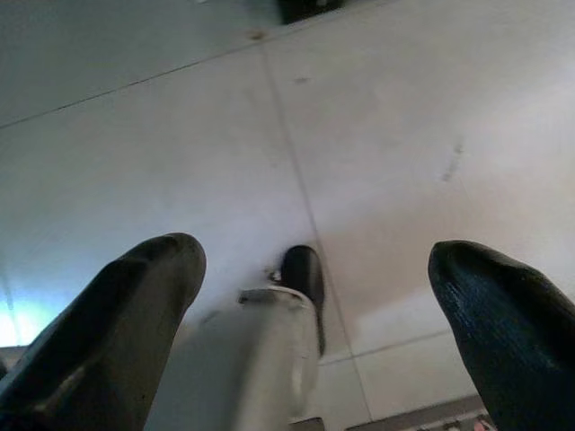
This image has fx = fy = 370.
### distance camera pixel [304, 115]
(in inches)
Approx. 25.8 in

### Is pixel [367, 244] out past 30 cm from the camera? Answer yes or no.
Yes

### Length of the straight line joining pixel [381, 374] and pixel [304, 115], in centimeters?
Approx. 47.9 cm

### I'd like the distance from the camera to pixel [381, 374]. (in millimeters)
Approx. 634 mm

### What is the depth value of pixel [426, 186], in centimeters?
Approx. 64.5 cm

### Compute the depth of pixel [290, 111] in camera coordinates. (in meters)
Approx. 0.656 m

